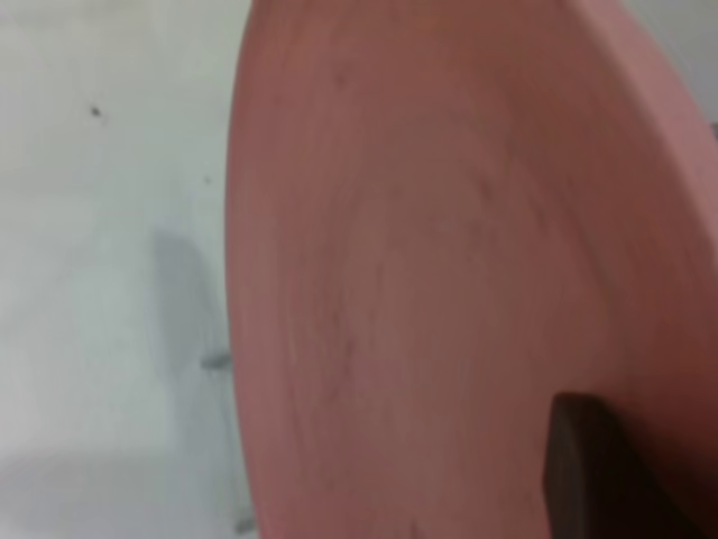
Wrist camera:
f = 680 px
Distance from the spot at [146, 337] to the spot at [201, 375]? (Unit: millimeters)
I get 34 millimeters.

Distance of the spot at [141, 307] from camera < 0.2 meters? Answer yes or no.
no

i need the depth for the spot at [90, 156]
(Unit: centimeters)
35.8 centimeters.

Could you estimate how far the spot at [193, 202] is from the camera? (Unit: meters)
About 0.376 meters from the camera.

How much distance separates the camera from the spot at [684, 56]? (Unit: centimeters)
59.4 centimeters, roughly.

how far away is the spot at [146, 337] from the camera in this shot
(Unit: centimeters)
I'd say 34.9 centimeters.

